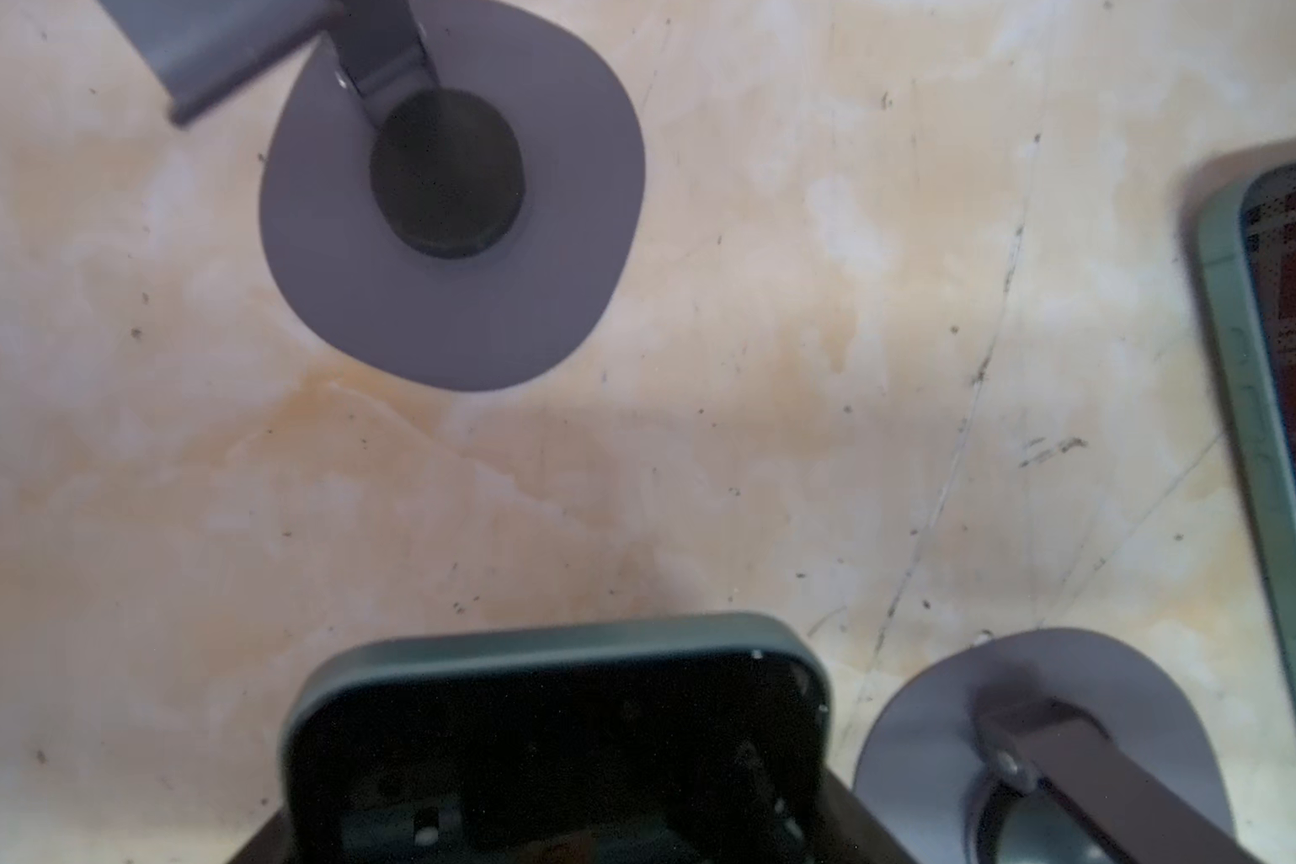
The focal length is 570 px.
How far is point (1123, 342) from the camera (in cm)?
13.0
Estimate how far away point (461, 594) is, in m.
0.125
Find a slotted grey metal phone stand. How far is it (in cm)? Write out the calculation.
Pixel: (455, 152)
Opposite edges: (260, 207), (551, 24)
Apparent size = √((551 - 260)² + (207 - 24)²) = 344 px
Actual size ≈ 7.7 cm
Distance from the camera = focal length · actual size / apparent size = 570 · 7.7 / 344 = 12.8 cm
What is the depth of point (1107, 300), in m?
0.130
